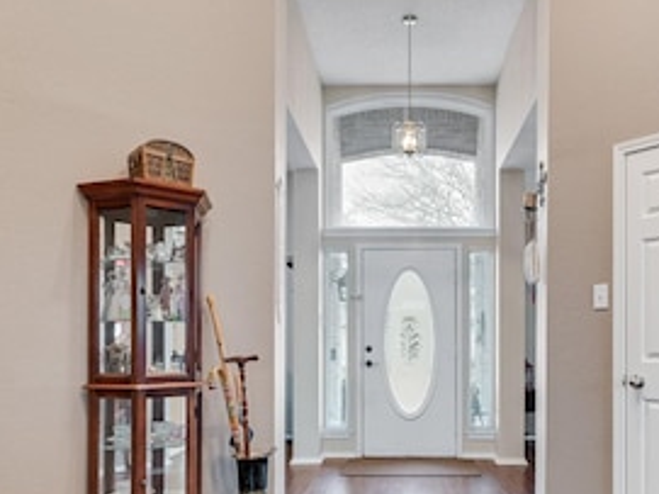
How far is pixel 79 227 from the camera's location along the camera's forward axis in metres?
3.15

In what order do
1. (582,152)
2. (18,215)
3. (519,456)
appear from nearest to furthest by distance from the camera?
(18,215), (582,152), (519,456)

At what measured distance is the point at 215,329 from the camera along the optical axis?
345 cm

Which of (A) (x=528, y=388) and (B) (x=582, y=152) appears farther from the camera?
(A) (x=528, y=388)

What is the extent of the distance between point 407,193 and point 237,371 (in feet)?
11.3

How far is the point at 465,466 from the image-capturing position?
5704 millimetres

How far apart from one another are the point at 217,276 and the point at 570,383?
1928 mm

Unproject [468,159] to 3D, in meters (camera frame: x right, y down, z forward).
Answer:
(1.35, -0.81, 6.56)

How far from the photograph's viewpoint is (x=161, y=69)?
3503 mm

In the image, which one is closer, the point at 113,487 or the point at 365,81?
the point at 113,487

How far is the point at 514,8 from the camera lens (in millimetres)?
4989

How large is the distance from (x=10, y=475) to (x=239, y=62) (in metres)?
2.28

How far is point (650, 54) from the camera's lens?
3.28 meters

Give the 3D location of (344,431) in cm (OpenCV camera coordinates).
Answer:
(15, 174, 627)

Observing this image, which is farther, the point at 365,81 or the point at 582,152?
the point at 365,81

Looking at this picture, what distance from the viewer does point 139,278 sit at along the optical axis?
3.05m

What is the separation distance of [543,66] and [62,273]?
8.98ft

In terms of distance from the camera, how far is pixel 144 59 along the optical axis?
11.3 feet

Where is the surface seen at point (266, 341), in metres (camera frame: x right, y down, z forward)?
(-0.33, 0.53, 3.78)

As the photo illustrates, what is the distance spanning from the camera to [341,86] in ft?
21.3

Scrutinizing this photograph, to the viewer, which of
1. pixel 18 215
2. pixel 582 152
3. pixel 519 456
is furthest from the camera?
pixel 519 456

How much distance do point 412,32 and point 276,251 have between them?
2415mm

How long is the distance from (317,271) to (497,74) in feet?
7.66
